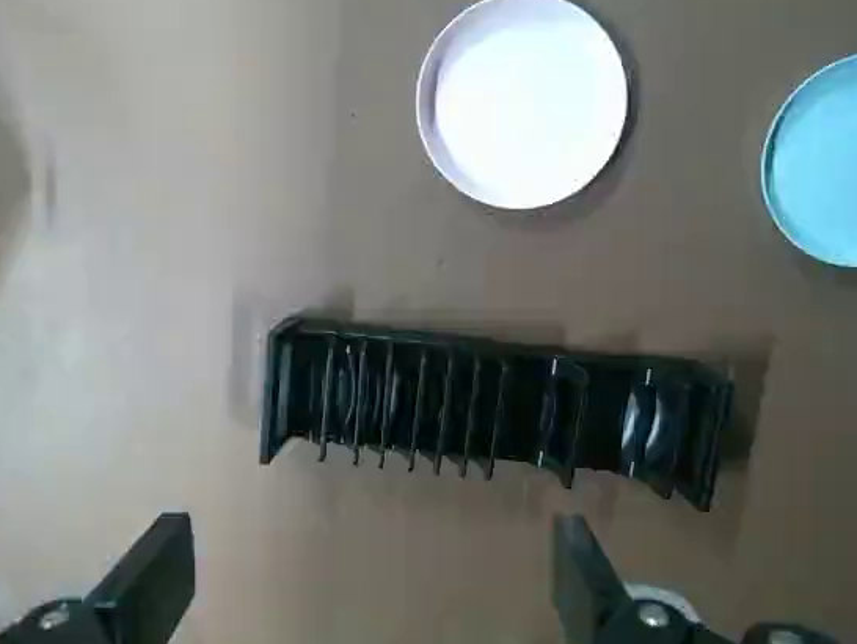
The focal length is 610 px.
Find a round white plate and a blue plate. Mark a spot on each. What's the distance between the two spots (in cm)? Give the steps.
Round white plate: at (521, 93), depth ≈ 55.0 cm
Blue plate: at (835, 167), depth ≈ 55.1 cm
Gap across the image ≈ 29.5 cm
Depth gap = 55.1 - 55.0 = 0.1 cm
Distance = √(gap across the image² + depth gap²) = √(29.5² + 0.1²) = 29.5 cm
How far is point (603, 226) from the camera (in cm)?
56.7
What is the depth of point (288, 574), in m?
0.63
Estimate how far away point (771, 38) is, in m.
0.54
